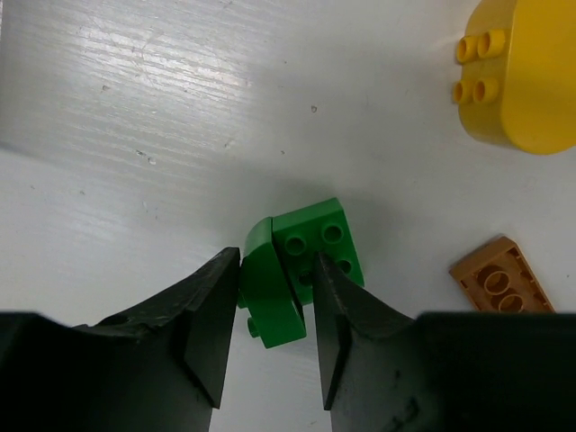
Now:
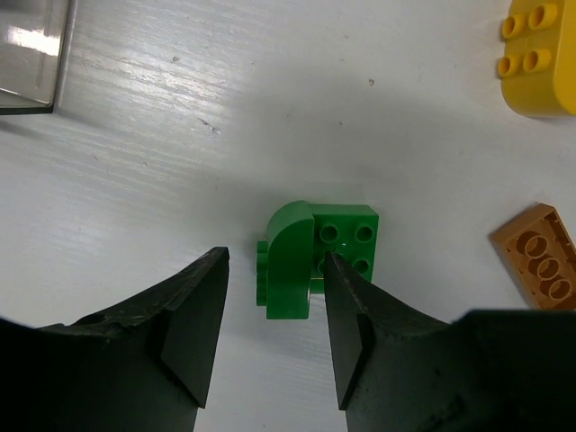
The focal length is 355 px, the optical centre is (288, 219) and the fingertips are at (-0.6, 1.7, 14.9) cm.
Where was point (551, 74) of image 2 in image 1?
[500, 107]
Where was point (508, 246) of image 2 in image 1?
[466, 281]
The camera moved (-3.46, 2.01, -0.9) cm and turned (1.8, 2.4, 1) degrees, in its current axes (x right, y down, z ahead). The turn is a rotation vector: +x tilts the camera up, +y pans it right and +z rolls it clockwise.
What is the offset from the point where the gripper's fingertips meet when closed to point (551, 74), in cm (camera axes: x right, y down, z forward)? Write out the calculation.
In image 1: (500, 107)
Lens distortion: small
Without the rotation = (500, 107) rotated by (-1.8, -2.4, -1) degrees = (477, 118)
Disparity in x = 477 - 551 = -74 px
Pixels from centre = 477 - 288 = 189 px
Depth = (focal length * move right - pixels from centre * move ahead) / disparity = (355 * (-3.46) - 189 * (-0.9)) / (-74) = (-1228.3 - (-170.1)) / (-74) = -1058.2 / (-74) = 14.3 cm
Right of the camera: about 10.8 cm
Down from the camera: about -5.9 cm
From the fingertips = (right, down, depth) - fingertips = (10.8, -5.9, 14.3) - (-0.6, 1.7, 14.9) = (11.4, -7.6, -0.6) cm
Between the fingers? no
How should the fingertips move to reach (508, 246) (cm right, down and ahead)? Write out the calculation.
In image 1: (466, 281)
Lens distortion: small
Without the rotation = (466, 281) rotated by (-1.8, -2.4, -1) degrees = (450, 288)
Disparity in x = 450 - 508 = -58 px
Pixels from centre = 450 - 288 = 162 px
Depth = (focal length * move right - pixels from centre * move ahead) / disparity = (355 * (-3.46) - 162 * (-0.9)) / (-58) = (-1228.3 - (-145.8)) / (-58) = -1082.5 / (-58) = 18.7 cm
Right of the camera: about 11.8 cm
Down from the camera: about 1.4 cm
From the fingertips = (right, down, depth) - fingertips = (11.8, 1.4, 18.7) - (-0.6, 1.7, 14.9) = (12.4, -0.3, 3.8) cm
Between the fingers? no
